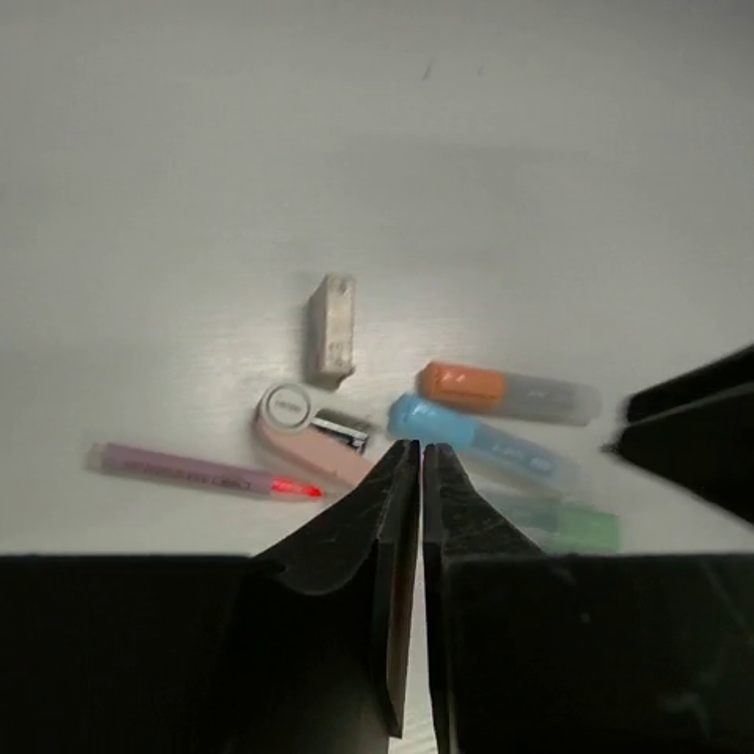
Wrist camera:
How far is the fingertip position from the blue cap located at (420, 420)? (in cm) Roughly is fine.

roughly 20 cm

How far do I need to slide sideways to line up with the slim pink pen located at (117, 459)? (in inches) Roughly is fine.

6 in to the left to line up with the slim pink pen located at (117, 459).

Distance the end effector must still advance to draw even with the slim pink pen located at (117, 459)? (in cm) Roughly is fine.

7 cm from the fingertips.

